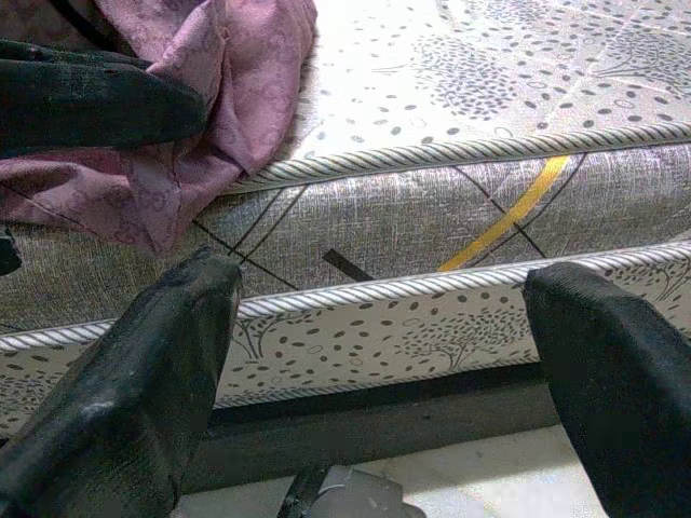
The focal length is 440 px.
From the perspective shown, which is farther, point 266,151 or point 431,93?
point 431,93

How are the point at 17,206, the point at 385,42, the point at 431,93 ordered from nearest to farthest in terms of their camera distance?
the point at 17,206
the point at 431,93
the point at 385,42

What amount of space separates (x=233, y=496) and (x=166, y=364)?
525 mm

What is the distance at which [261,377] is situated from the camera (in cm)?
31.8

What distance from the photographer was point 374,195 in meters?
0.22

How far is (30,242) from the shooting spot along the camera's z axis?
0.20m

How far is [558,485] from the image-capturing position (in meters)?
0.52

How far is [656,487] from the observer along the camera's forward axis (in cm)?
6.2

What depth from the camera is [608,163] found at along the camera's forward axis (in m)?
0.24

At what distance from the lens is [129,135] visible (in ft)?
0.48

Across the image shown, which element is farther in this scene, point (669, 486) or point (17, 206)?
point (17, 206)

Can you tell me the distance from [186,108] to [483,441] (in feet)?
1.75

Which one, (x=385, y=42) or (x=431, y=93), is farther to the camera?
(x=385, y=42)

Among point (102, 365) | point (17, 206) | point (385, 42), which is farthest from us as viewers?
point (385, 42)

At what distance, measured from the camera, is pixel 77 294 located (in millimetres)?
218

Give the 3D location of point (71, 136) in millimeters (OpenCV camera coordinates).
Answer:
(-84, -35, 130)

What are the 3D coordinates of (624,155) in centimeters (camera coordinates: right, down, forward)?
(15.4, -5.5, 24.5)

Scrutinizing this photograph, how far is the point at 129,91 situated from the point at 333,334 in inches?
7.49

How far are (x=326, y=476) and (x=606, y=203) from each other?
227 millimetres

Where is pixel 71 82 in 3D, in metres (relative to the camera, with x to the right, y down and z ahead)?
(-0.079, -0.049, 0.122)

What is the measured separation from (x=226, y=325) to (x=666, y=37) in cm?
40.9

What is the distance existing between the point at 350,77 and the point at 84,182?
0.18 metres

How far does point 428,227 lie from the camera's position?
23.5cm
